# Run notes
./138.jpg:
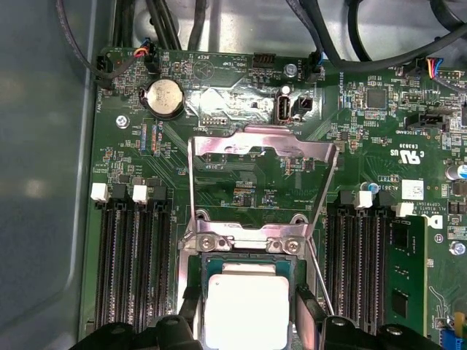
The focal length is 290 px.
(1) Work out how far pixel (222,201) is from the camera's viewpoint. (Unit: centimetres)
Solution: Around 16.2 cm
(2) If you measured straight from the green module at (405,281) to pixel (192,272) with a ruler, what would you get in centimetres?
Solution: Around 10.9 cm
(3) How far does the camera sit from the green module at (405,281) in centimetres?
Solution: Around 14.3 cm
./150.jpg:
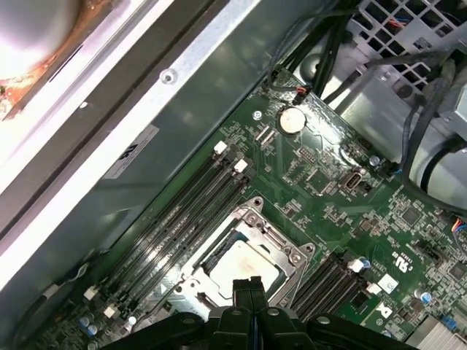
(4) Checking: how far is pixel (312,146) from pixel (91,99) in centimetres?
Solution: Around 18.3 cm
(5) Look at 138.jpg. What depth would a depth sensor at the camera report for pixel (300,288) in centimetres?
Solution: Around 15.0 cm
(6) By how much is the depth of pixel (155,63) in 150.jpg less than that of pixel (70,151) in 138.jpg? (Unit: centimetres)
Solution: 6.3 cm
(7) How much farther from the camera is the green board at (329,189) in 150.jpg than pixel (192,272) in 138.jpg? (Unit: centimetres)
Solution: 7.4 cm
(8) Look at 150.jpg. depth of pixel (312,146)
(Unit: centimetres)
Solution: Around 23.2 cm
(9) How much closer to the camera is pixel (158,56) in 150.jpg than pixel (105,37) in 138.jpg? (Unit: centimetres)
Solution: 9.1 cm
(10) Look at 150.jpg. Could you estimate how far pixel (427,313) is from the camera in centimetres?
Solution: Around 23.0 cm
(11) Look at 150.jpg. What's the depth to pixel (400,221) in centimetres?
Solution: Around 23.1 cm
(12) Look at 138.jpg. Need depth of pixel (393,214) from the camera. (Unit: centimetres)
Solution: Around 15.4 cm
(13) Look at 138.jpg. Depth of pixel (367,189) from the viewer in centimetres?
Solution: Around 16.1 cm
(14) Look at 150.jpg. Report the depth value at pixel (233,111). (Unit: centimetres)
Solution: Around 23.3 cm
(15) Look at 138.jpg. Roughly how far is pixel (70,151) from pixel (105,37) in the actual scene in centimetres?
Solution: Around 7.7 cm
